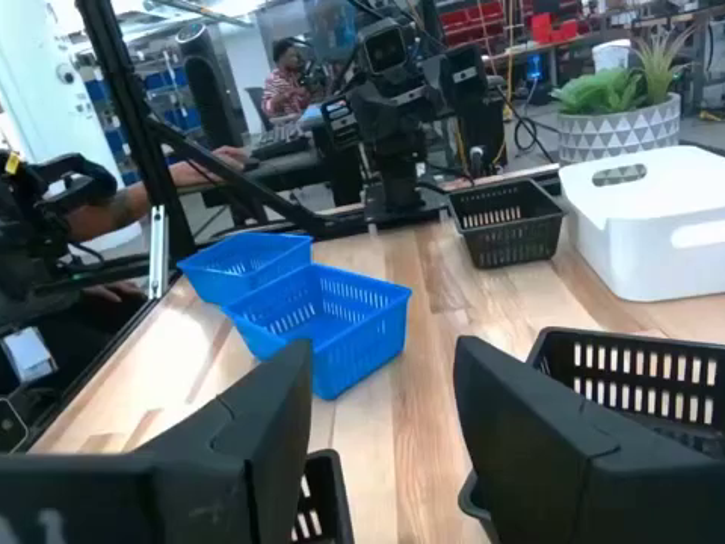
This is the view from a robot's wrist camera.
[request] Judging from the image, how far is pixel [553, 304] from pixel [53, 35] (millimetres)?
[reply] I get 2879 mm.
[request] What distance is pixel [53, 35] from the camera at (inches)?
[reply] Depth: 94.3 in.
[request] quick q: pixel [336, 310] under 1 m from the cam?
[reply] yep
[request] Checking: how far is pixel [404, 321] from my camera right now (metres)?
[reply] Pixel [404, 321] sits about 0.424 m away.
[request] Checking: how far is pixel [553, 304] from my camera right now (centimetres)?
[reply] 43.5 cm or so.
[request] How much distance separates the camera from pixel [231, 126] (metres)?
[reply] About 1.968 m from the camera.
